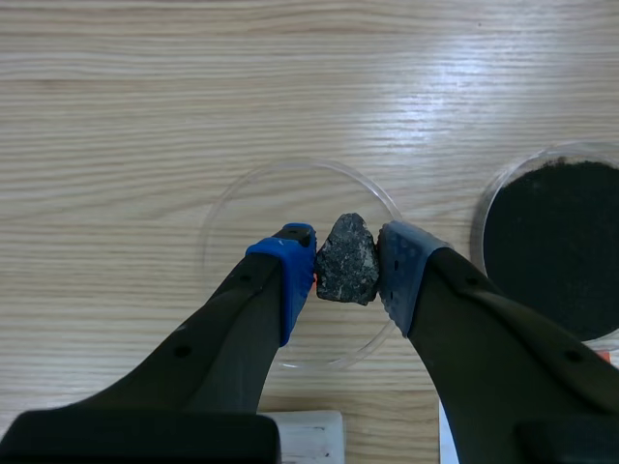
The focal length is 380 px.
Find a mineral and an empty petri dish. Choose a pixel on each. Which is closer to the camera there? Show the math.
Mineral: pixel (347, 253), depth ≈ 13.4 cm
Empty petri dish: pixel (233, 207), depth ≈ 17.0 cm
Comparison: 13.4 < 17.0
Closer to the camera: mineral
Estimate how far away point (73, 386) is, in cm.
16.9
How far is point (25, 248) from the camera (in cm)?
17.0
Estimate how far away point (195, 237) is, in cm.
17.0
